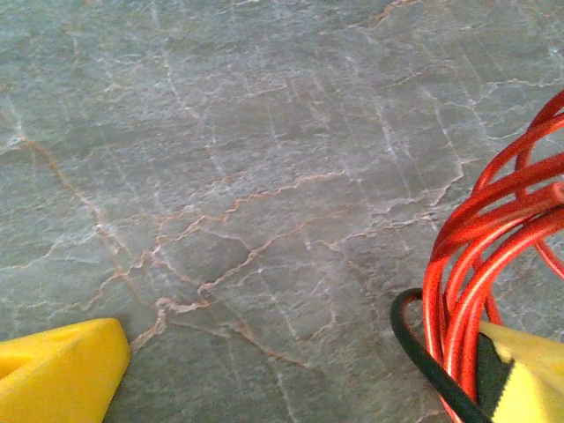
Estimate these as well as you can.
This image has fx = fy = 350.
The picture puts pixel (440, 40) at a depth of 12.6cm.
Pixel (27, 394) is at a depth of 6.2cm.
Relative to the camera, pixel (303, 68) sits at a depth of 11.7cm.
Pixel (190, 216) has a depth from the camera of 10.3cm.
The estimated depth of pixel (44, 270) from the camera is 9.5cm.
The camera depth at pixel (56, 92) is 10.5cm.
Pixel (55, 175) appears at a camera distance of 10.1cm.
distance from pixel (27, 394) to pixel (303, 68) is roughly 11.2cm
